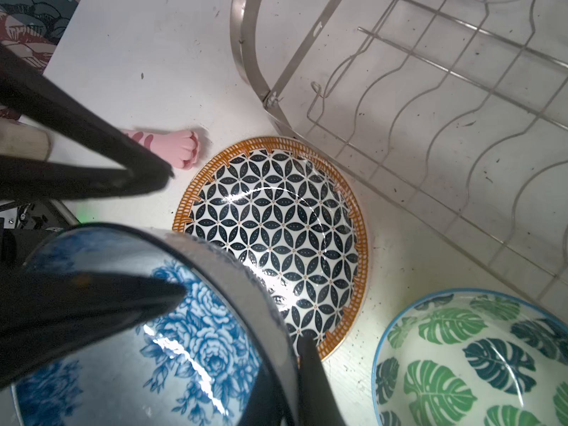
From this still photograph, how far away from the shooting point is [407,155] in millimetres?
233

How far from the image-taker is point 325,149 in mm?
260

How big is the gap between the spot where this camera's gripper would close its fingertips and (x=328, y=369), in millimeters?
176

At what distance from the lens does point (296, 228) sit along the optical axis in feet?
0.783

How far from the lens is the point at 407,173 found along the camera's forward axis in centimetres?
23.2

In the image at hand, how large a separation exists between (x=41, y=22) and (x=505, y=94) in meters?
0.720

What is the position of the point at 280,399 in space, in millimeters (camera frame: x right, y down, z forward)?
(-1, 46, 64)

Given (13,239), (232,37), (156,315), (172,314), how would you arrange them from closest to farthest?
(156,315), (172,314), (232,37), (13,239)

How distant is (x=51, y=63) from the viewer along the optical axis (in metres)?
0.427

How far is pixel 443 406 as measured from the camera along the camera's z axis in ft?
0.575

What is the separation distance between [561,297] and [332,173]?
207 mm

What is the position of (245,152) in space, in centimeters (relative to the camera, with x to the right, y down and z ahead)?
(-3.8, -5.7, 24.2)

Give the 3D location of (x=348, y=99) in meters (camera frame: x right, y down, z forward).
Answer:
(0.070, -0.115, 0.257)

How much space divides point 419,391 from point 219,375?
0.158 meters

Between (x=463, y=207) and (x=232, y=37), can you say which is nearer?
(x=232, y=37)

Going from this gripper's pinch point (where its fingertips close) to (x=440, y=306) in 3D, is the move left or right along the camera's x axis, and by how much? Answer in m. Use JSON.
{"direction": "right", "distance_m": 0.103}

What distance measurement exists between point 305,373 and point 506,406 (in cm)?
18.9

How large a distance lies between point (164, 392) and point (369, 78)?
29.5cm

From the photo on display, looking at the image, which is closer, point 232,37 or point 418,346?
point 232,37

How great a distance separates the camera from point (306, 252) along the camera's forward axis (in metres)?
0.233

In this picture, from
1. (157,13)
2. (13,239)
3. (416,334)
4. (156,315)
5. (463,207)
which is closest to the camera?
(156,315)

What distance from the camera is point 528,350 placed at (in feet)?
0.498

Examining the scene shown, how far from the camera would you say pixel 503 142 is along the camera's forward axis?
8.18 inches

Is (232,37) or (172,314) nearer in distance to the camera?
(172,314)

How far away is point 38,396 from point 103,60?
1.476 feet

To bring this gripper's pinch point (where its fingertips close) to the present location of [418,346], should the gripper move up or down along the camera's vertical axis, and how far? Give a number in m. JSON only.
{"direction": "down", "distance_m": 0.050}

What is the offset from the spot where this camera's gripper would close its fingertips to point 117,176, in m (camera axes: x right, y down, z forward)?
(-0.071, -0.063, 0.007)
